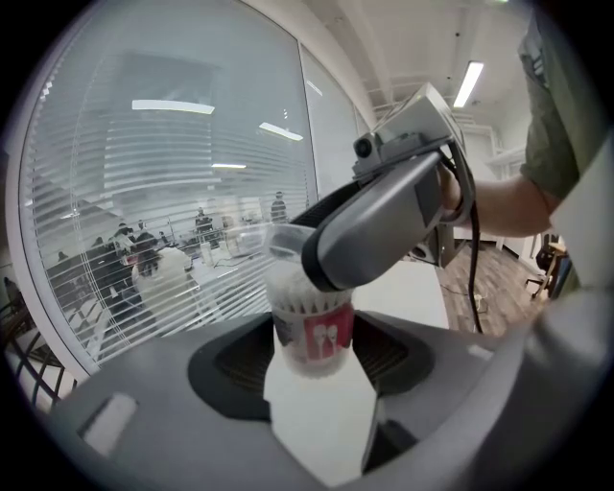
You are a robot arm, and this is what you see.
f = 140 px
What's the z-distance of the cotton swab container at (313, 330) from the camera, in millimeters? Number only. 66
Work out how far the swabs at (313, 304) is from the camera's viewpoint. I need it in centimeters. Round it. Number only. 6
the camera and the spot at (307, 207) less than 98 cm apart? Yes.
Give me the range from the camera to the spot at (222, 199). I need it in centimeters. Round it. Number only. 38
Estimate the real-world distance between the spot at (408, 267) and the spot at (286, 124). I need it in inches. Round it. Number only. 37
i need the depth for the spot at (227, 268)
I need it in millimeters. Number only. 409
